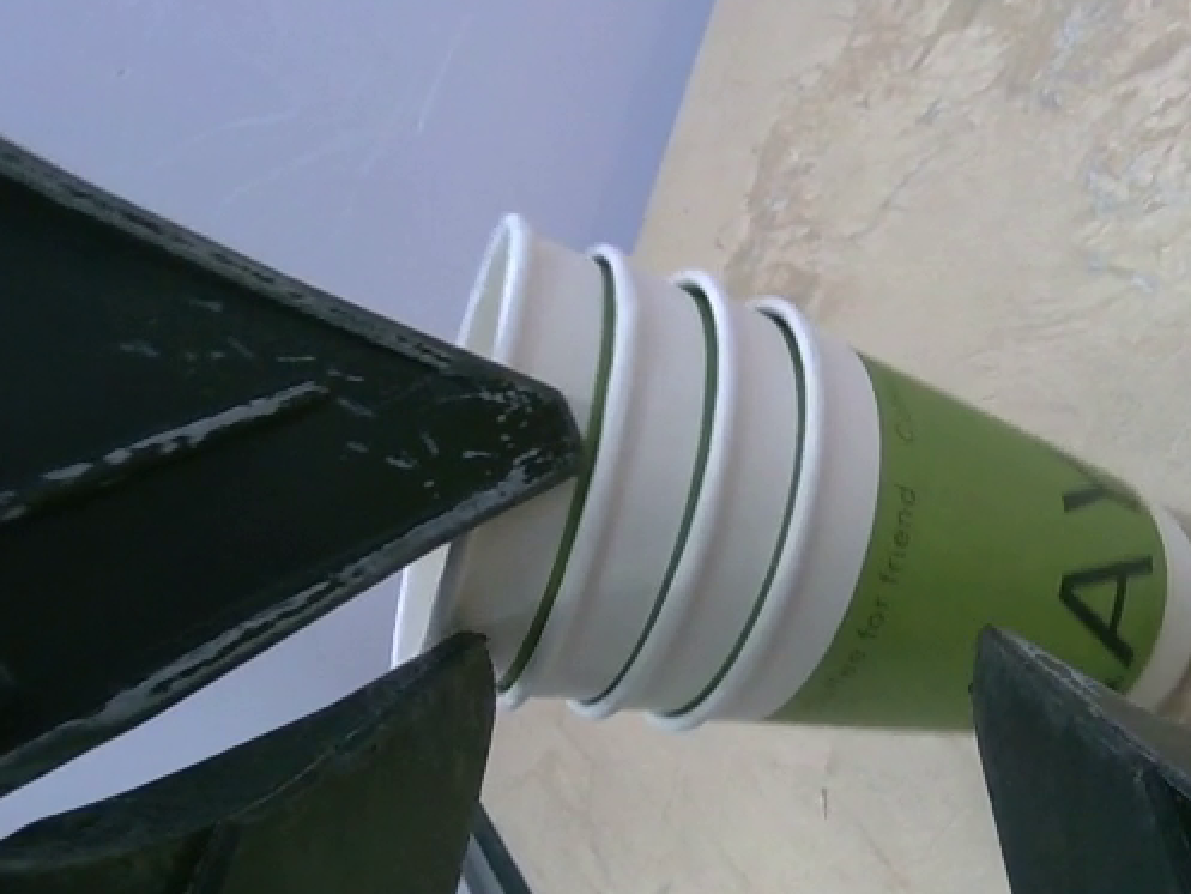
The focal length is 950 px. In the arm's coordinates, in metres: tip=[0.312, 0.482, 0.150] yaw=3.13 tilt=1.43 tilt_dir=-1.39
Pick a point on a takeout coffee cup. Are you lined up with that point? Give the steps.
Takeout coffee cup: pixel (983, 574)
Where the gripper would land if lowered straight down: (729, 652)
Error right in the picture ≈ 0.014 m
Error up in the picture ≈ 0.021 m
Picture right, in the arm's axes = (cos(yaw), sin(yaw)) = (cos(3.13), sin(3.13)) = (-1.000, 0.012)
Picture up, in the arm's axes = (-sin(yaw), cos(yaw)) = (-0.012, -1.000)
Move = error right × picture right + error up × picture up = 0.014 × (-1.000, 0.012) + 0.021 × (-0.012, -1.000) = (-0.014, -0.021) m
Goal = tip + move = (0.312, 0.482) + (-0.014, -0.021) = (0.298, 0.461) m
Length of the move = √((-0.014)² + (-0.021)²) = 0.025 m
Lined up (within 0.02 m)? 0.025 ≥ 0.02, so no
